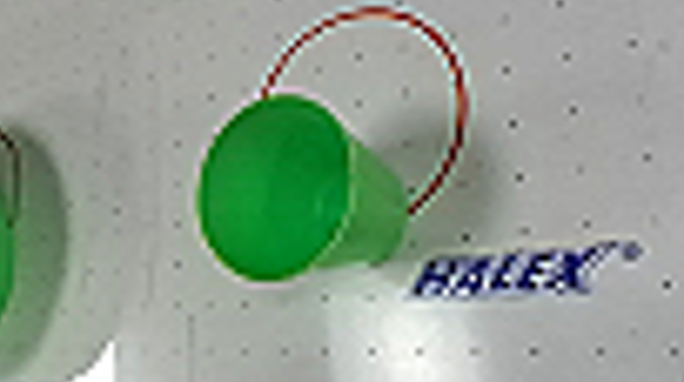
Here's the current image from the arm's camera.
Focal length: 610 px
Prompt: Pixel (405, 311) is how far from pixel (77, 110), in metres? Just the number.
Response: 0.301

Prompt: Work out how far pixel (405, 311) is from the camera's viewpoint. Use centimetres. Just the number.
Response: 29.2

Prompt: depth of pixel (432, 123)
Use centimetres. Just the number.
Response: 30.1

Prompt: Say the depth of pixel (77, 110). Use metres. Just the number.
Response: 0.449

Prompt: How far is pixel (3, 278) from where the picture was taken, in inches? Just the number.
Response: 17.4

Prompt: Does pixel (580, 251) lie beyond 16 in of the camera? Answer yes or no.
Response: no

